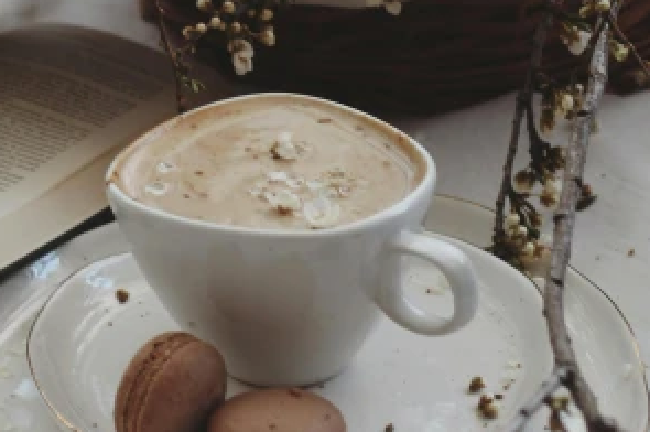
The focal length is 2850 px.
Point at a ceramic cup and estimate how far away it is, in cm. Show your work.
Position in the image: (294, 276)
Edge pixels: (144, 272), (474, 281)
Size in pixels = sqrt((474 - 144)^2 + (281 - 272)^2) = 330 px
Real size ≈ 10.1 cm
Distance from the camera = focal length * real size / size in pixels = 2850 * 10.1 / 330 = 87.2 cm
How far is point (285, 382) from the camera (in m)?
0.897
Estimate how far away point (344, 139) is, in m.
0.898
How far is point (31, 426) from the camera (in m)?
0.899
